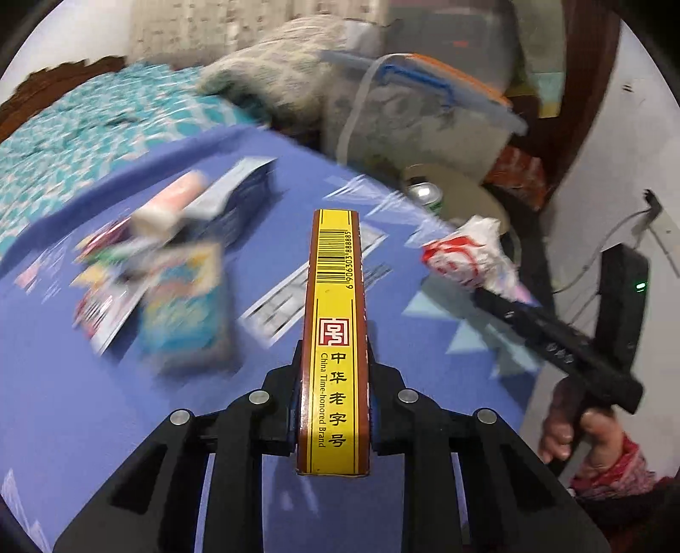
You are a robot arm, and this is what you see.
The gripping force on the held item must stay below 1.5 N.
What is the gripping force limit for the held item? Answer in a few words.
1.5 N
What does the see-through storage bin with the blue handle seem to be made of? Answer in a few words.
Clear plastic
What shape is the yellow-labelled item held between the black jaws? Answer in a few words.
Long, thin rectangular block
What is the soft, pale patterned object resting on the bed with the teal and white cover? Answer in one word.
Pillow
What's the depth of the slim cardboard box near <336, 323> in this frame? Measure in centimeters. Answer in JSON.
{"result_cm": 9.9}
